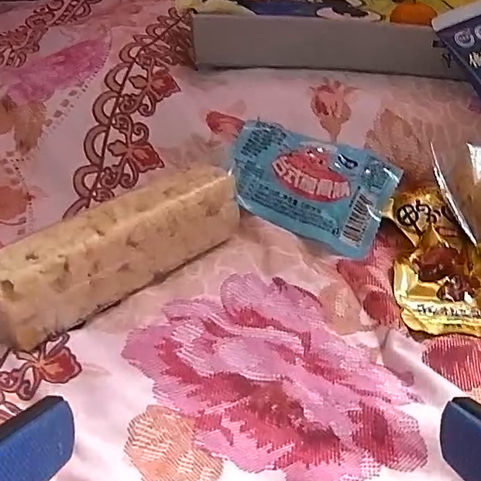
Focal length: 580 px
If the long puffed-rice bar swapped spots with whatever lies at the centre of the frame, would the centre item head right or left? Answer in JSON.
Answer:
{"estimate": "left"}
Tapping the gold packet at [440, 280] on its left side as the camera sees it: will that move the gold packet at [440, 280] away from the light blue packet at [316, 188]? Answer in JSON.
Answer:
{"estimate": "yes"}
Scanning the picture left to right like English text, which would you reach first, the gold packet at [440, 280] or the light blue packet at [316, 188]? Answer in JSON.
Answer:
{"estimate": "the light blue packet"}
Suppose a camera move to centre the shallow grey box at [331, 47] is too large. Which side of centre will the shallow grey box at [331, 47] end up on, left or right? Answer in JSON.
Answer:
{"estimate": "left"}
